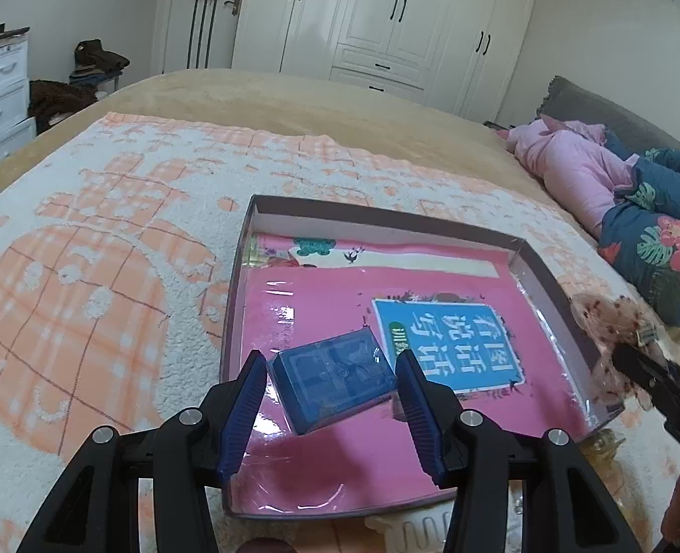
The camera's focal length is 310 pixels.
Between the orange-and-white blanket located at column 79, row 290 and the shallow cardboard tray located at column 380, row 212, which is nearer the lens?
The orange-and-white blanket.
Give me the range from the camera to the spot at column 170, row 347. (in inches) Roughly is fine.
6 in.
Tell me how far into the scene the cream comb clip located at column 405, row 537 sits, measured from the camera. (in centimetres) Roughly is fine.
9 cm.
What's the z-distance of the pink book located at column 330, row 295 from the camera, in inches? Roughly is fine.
9 in.
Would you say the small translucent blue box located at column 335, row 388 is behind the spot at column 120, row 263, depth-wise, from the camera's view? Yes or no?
No.
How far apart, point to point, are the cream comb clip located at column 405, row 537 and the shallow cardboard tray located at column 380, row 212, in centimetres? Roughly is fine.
24 cm.
